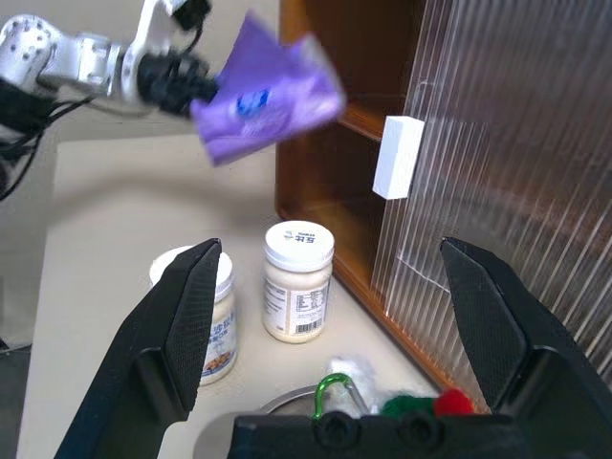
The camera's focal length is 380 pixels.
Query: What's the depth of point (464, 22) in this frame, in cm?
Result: The camera is 21.4 cm from point (464, 22).
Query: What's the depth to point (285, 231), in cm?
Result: 30.8 cm from the camera.
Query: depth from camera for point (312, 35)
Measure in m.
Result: I'd say 0.366 m.
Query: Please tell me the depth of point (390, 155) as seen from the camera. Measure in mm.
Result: It's about 262 mm away.
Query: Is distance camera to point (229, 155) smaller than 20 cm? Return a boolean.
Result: False
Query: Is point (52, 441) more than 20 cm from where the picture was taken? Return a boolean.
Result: True
